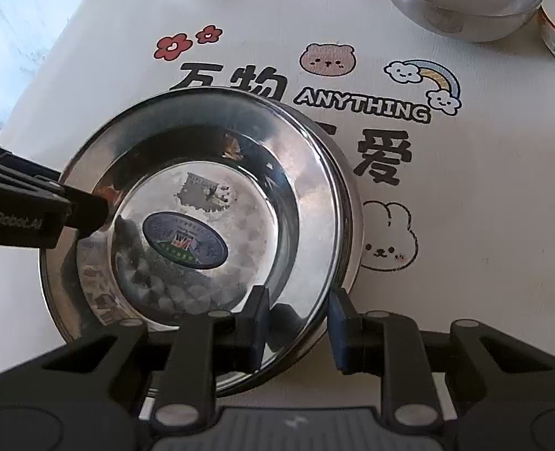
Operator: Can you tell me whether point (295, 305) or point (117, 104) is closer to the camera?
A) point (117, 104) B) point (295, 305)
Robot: B
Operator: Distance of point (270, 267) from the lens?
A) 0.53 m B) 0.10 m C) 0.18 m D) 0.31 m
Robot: C
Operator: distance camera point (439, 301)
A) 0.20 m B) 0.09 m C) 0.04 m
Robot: A
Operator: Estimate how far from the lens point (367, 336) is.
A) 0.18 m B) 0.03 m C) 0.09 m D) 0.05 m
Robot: C
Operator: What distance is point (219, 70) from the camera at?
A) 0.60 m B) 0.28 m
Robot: B
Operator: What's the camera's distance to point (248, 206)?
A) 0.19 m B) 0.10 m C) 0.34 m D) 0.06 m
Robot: A
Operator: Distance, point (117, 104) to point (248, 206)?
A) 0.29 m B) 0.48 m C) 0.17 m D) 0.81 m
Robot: C
